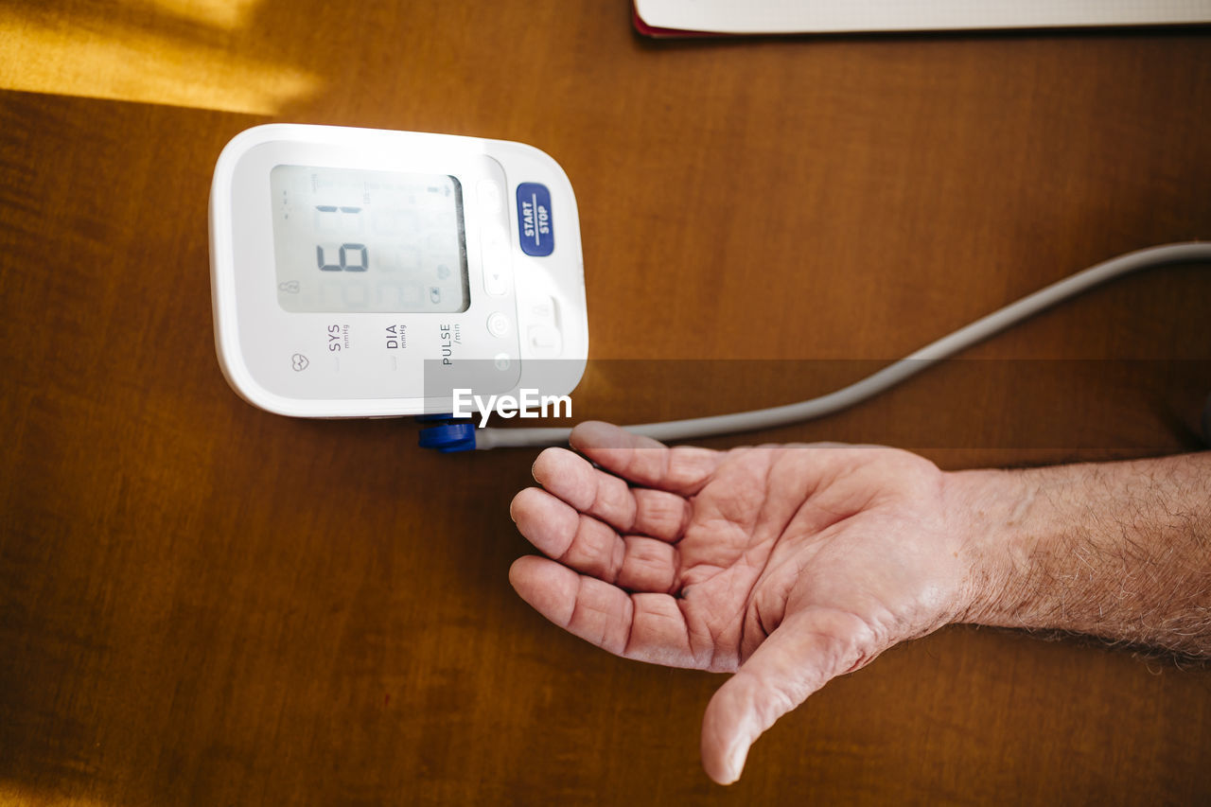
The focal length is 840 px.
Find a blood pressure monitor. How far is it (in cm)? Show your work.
Position in the image: (392, 271)
Edges: (213, 255), (584, 289)
Apparent span = sqrt((584 - 213)^2 + (289 - 255)^2) = 373 px
Actual span: about 14.8 cm
Depth = focal length * actual span / apparent span = 840 * 14.8 / 373 = 33.3 cm
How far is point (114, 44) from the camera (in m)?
0.357
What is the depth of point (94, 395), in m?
0.342
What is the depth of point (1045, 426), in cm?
38.8
